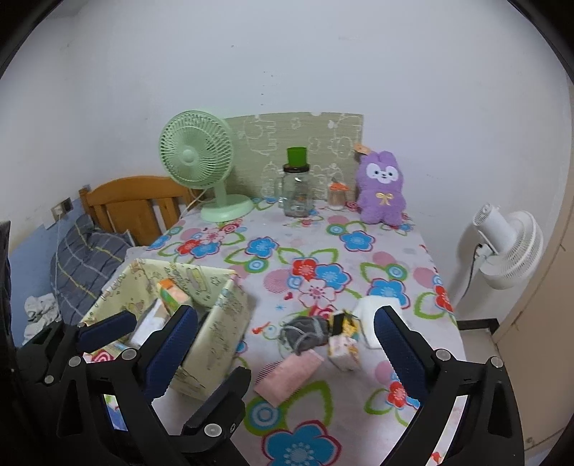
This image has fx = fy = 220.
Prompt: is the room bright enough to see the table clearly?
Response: yes, the room is brightly and fairly evenly lit.

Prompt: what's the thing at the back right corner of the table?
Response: it's a purple plush toy with a face.

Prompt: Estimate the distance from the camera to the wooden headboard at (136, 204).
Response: 32.9in

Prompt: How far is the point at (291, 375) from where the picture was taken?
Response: 9.4in

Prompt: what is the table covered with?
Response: a floral tablecloth

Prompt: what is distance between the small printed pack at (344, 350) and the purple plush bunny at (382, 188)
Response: 17.2in

